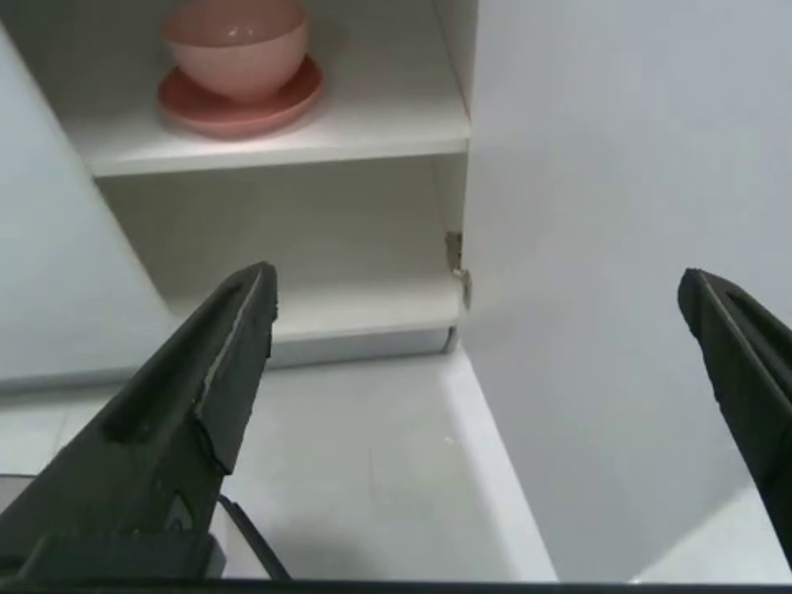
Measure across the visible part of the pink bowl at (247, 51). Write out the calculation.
True size ≈ 12.5 cm
Endpoints: (172, 51), (306, 51)
Size in pixels = 306 − 172 = 134 px
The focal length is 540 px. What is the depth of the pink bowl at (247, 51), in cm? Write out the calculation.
Depth = focal length × true size ÷ size in pixels = 540 × 12.5 ÷ 134 = 50.4 cm
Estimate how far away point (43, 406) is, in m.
0.805
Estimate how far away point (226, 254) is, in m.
0.819
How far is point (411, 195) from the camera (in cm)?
90.3
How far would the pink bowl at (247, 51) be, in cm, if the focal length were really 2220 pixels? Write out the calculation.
Depth = focal length × true size ÷ size in pixels = 2220 × 12.5 ÷ 134 = 207.1 cm
